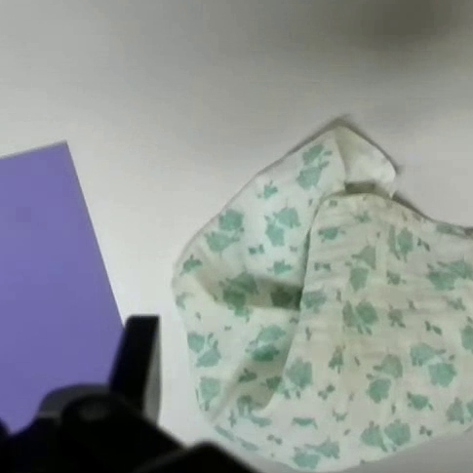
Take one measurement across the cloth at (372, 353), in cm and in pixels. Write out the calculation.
Physical span: about 17.2 cm
Opposite edges: (225, 206), (452, 433)
Apparent span = sqrt((452 - 225)^2 + (433 - 206)^2) = 321 px
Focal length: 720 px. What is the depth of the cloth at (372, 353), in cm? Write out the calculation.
Distance = focal length * physical span / apparent span = 720 * 17.2 / 321 = 38.6 cm
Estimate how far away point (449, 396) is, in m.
0.376
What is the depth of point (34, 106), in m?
0.379
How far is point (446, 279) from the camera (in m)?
0.392
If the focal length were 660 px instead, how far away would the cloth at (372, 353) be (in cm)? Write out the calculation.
Distance = focal length * physical span / apparent span = 660 * 17.2 / 321 = 35.4 cm
